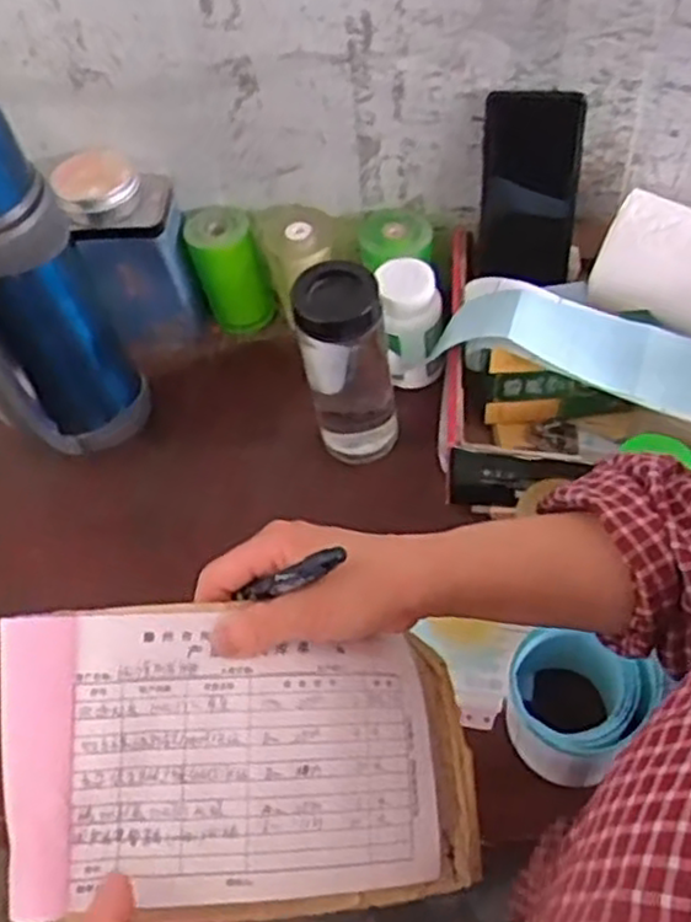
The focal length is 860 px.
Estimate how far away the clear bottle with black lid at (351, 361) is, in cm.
68.8
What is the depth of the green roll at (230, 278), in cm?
80.0
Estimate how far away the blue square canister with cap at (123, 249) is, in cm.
78.0
